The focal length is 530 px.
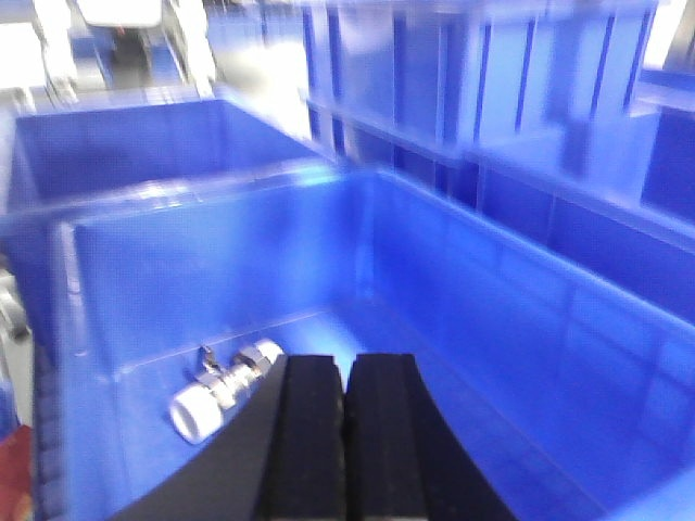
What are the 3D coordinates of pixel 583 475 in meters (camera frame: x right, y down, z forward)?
(0.176, 0.170, 0.381)

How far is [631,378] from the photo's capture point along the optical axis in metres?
0.333

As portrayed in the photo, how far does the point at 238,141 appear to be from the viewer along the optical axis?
88.1 centimetres

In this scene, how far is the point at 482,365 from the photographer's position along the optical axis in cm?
46.5

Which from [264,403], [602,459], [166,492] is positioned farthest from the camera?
[602,459]

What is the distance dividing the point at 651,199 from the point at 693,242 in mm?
467

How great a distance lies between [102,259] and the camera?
459mm

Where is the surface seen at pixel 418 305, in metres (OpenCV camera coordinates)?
(0.085, 0.070, 0.546)

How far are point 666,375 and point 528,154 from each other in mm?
400

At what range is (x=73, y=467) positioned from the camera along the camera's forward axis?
235mm

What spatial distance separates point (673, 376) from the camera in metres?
0.309

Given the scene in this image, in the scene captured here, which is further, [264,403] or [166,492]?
[264,403]

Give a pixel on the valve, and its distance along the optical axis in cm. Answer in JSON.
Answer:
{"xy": [223, 389], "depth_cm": 45.5}

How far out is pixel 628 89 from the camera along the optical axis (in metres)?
0.748

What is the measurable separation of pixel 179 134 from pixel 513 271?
698mm

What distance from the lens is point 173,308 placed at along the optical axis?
520mm

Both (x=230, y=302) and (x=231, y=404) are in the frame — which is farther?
(x=230, y=302)

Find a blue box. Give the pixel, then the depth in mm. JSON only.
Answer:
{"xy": [565, 293], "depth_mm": 369}

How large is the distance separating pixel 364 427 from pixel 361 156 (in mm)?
747
